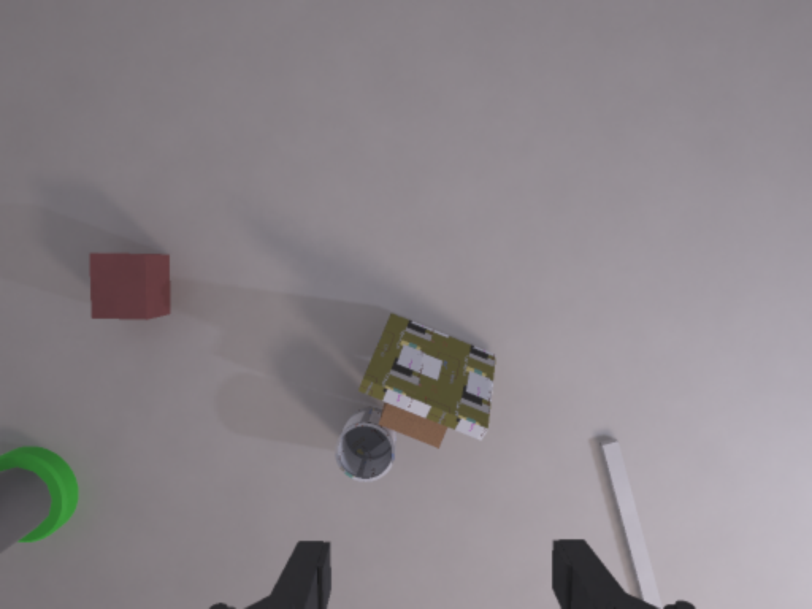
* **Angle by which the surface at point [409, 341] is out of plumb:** 28°
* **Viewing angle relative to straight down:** 6°
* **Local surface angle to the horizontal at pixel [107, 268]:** 0°
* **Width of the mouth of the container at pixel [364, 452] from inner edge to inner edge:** 4.7 cm
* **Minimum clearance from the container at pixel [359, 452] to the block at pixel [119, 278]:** 19.5 cm
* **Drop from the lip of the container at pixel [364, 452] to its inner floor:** 4.7 cm
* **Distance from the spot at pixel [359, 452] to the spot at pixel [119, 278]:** 26.4 cm
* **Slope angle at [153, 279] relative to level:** 88°
